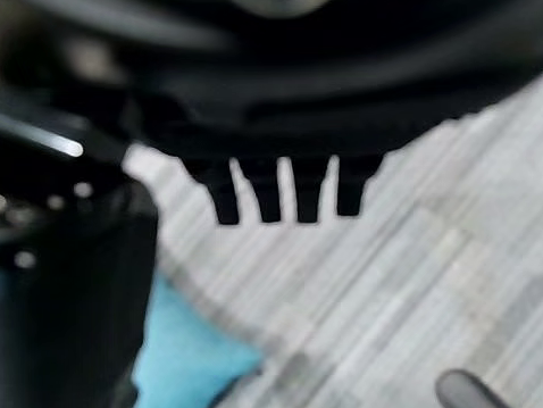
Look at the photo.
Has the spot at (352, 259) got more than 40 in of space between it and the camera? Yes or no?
no
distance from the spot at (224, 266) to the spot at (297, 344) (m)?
0.21
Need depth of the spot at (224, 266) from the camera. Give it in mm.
691
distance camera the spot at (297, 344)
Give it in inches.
24
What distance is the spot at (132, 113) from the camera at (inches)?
3
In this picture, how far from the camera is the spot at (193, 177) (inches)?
4
